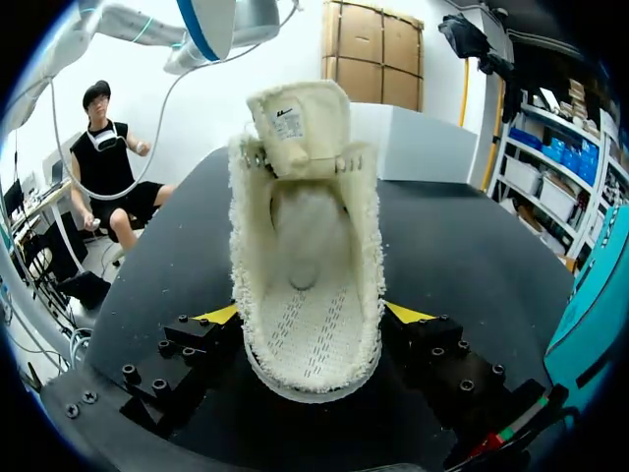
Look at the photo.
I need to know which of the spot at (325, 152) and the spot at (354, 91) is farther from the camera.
spot at (354, 91)
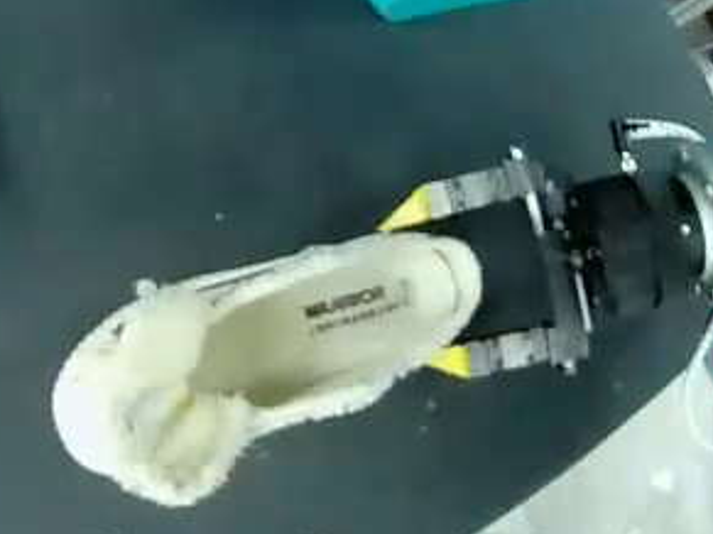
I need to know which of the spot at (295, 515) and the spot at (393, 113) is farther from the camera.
spot at (393, 113)
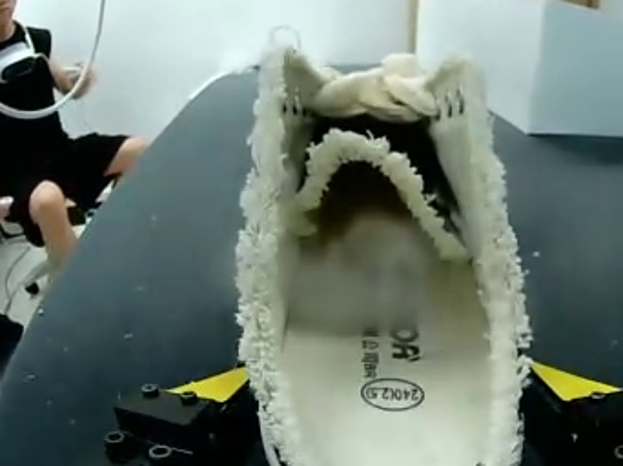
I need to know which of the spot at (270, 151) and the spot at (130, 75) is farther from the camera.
spot at (130, 75)
